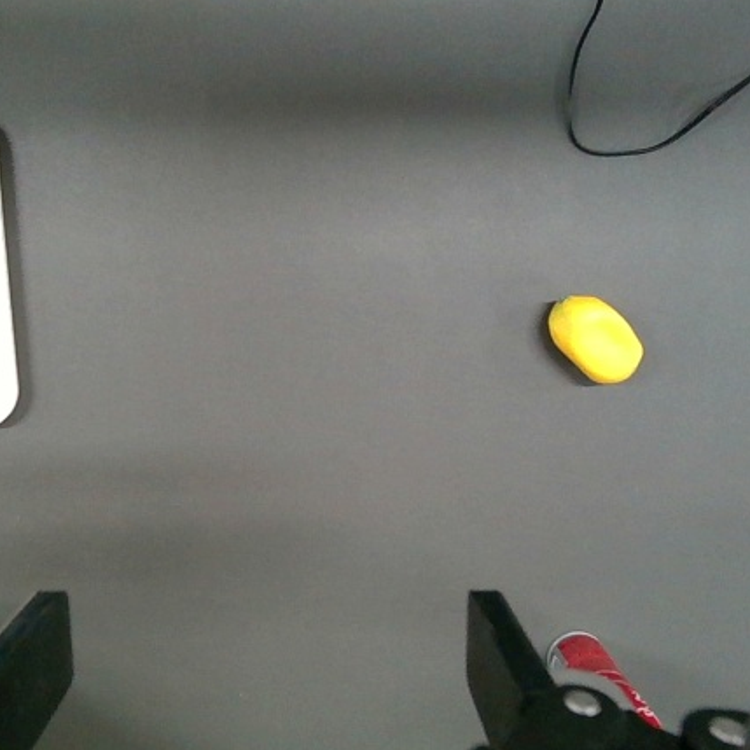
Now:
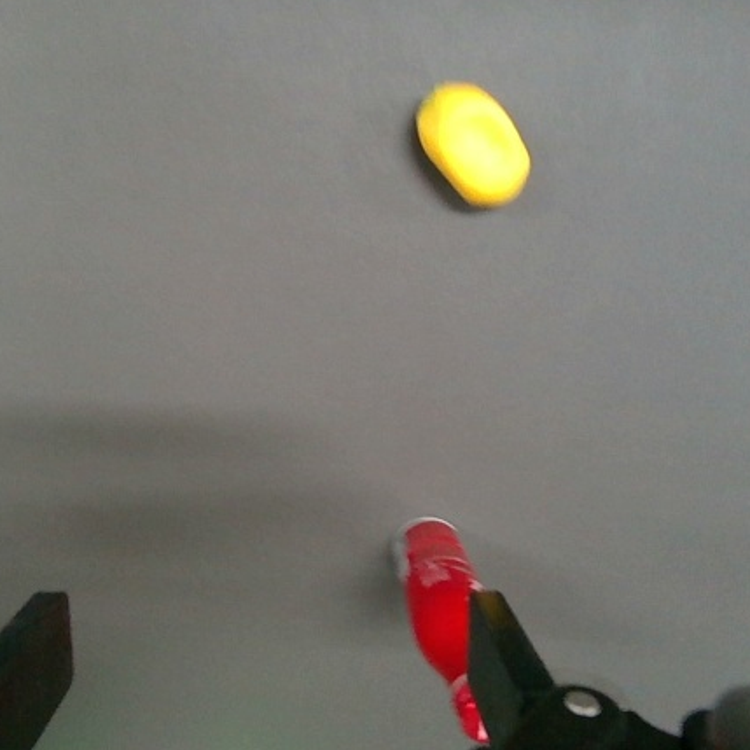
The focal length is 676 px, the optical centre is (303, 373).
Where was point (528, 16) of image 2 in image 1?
[624, 232]
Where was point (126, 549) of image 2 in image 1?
[326, 675]
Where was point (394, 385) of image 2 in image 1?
[539, 524]
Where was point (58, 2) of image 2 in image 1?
[260, 256]
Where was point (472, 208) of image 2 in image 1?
[595, 384]
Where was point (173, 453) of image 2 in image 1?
[362, 593]
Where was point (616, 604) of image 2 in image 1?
[744, 692]
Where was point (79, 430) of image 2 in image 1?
[285, 581]
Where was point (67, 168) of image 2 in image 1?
[270, 378]
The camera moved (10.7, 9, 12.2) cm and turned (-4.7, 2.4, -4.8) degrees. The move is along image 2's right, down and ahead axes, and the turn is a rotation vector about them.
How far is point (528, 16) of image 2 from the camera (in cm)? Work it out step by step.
In image 1: (624, 232)
Lens distortion: small
With the camera's turn undone = (624, 232) rotated by (4.7, -2.4, 4.8) degrees = (609, 203)
Shift in y = 203 - 16 = 187 px
Pixels from centre = 203 - 373 = -170 px
Depth = (focal length * move down - pixels from centre * move ahead) / shift = (676 * 9 - (-170) * 12.2) / 187 = (6084 - (-2074)) / 187 = 8158 / 187 = 43.6 cm
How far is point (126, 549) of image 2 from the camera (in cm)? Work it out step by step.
In image 1: (326, 675)
Lens distortion: small
With the camera's turn undone = (326, 675) rotated by (4.7, -2.4, 4.8) degrees = (275, 610)
Shift in x = 275 - 126 = 149 px
Pixels from centre = 275 - 303 = -28 px
Depth = (focal length * move right - pixels from centre * move ahead) / shift = (676 * 10.7 - (-28) * 12.2) / 149 = (7233.2 - (-341.6)) / 149 = 7574.8 / 149 = 50.8 cm
